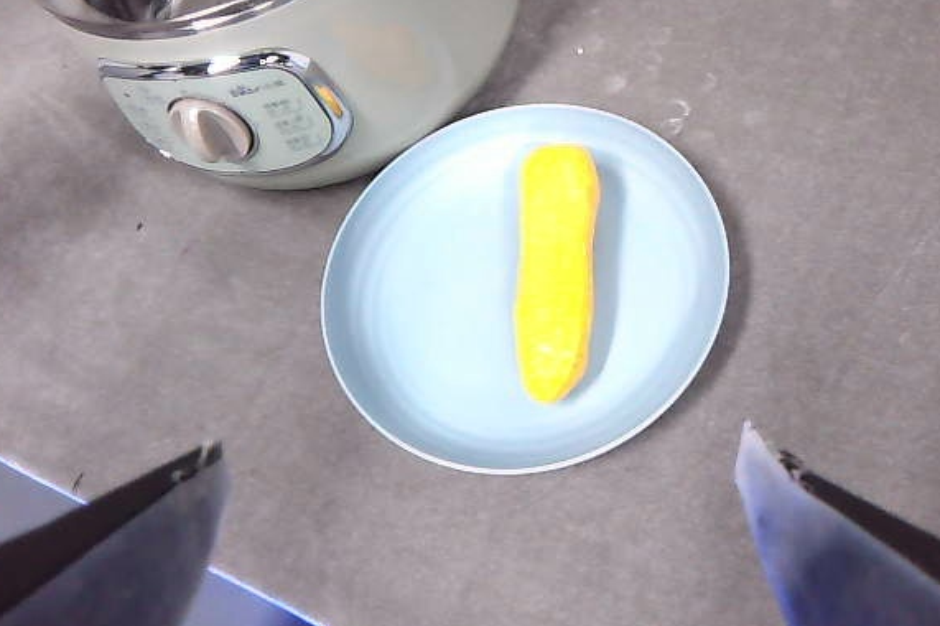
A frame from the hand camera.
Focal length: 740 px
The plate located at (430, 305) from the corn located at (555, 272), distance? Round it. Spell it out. Eight centimetres
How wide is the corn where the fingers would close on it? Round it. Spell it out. Four centimetres
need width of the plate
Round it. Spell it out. Twenty centimetres
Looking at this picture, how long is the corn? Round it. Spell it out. Thirteen centimetres
